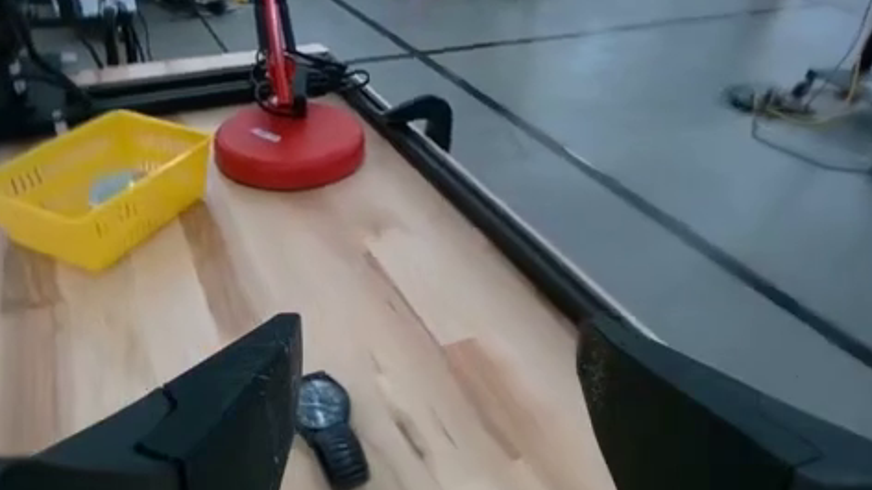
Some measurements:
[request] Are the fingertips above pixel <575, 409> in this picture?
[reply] Yes
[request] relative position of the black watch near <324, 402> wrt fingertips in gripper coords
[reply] Left: 45 mm, down: 149 mm, forward: 186 mm
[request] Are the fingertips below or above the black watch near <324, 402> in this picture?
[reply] Above
